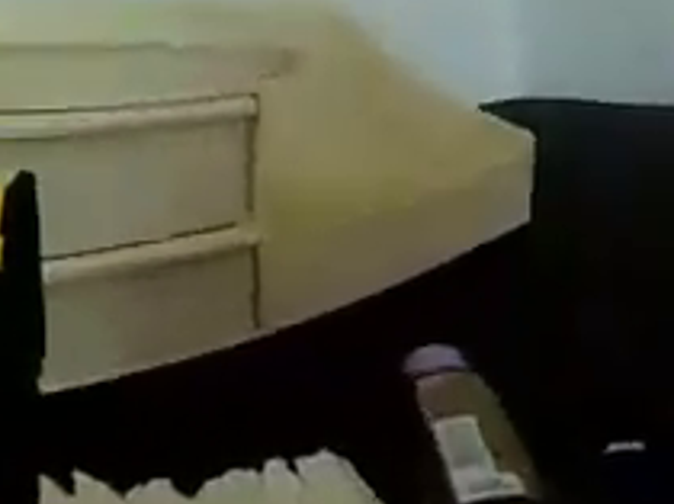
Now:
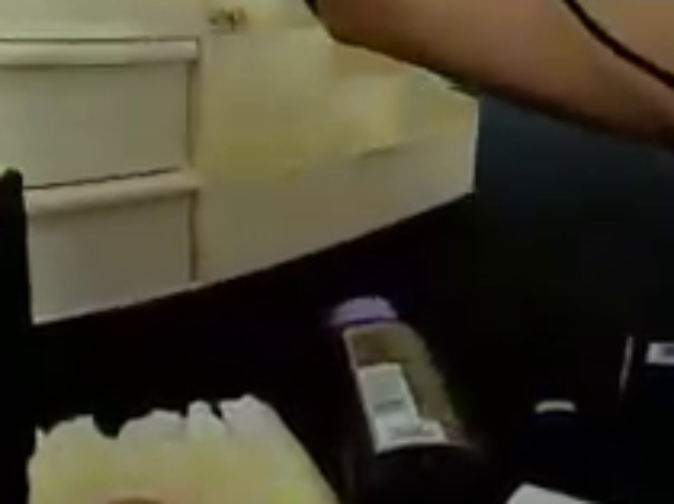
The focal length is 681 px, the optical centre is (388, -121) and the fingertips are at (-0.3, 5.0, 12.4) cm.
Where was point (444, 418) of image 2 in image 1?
[522, 470]
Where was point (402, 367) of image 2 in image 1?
[476, 418]
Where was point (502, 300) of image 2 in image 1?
[567, 339]
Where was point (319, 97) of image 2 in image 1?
[376, 141]
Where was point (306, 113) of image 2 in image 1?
[364, 159]
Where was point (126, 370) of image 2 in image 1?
[202, 431]
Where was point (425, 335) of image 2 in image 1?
[492, 382]
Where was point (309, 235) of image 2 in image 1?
[368, 279]
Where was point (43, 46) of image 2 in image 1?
[97, 113]
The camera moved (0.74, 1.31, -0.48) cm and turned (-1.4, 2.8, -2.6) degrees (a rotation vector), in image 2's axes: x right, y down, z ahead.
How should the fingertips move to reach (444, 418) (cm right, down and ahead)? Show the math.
Match in image 1: (522, 470)
Lens distortion: too large to triangulate
Depth by eye ~ 14.1 cm
Right of the camera ~ 1.5 cm
Down from the camera ~ 14.6 cm
From the fingertips = (right, down, depth) - fingertips = (1.5, 14.6, 14.1) - (-0.3, 5.0, 12.4) = (1.8, 9.6, 1.7) cm
Is that point where the fingertips would close? no
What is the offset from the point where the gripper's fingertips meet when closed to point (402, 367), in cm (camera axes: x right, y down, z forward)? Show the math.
Match in image 1: (476, 418)
Lens distortion: too large to triangulate
Depth by eye ~ 16.6 cm
Right of the camera ~ 0.4 cm
Down from the camera ~ 14.6 cm
From the fingertips = (right, down, depth) - fingertips = (0.4, 14.6, 16.6) - (-0.3, 5.0, 12.4) = (0.7, 9.6, 4.2) cm
Is that point where the fingertips would close? no
